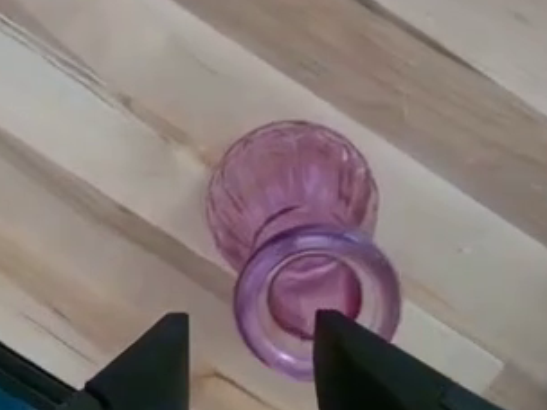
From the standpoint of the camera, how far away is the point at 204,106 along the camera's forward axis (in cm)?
25.8

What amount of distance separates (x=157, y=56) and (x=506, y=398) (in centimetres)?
22.6

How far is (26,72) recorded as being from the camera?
0.253 meters

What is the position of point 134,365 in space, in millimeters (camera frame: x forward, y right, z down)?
(77, -19, 22)

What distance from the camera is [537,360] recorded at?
28.3 centimetres

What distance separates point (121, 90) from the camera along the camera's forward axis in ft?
0.839

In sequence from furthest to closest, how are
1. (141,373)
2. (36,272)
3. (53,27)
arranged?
(36,272)
(53,27)
(141,373)

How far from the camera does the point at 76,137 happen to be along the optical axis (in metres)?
0.259

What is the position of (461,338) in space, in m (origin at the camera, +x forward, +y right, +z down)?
(0.280, 0.086, 0.062)

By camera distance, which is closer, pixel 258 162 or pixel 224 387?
pixel 258 162

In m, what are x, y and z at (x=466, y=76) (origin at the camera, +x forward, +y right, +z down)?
(0.258, 0.079, -0.053)

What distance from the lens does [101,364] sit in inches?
11.03

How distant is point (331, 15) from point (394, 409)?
0.687 ft

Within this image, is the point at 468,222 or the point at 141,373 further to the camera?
the point at 468,222

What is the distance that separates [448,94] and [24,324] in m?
0.224

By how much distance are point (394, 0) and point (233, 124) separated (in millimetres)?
83

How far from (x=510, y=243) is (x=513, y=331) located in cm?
4.2

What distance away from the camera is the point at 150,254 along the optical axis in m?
0.270

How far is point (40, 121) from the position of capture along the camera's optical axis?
0.844ft

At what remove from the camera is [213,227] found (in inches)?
10.53

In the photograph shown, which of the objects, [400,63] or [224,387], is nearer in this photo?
[400,63]

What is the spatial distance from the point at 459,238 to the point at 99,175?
16.4 cm

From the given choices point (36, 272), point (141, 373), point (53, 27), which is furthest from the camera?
point (36, 272)
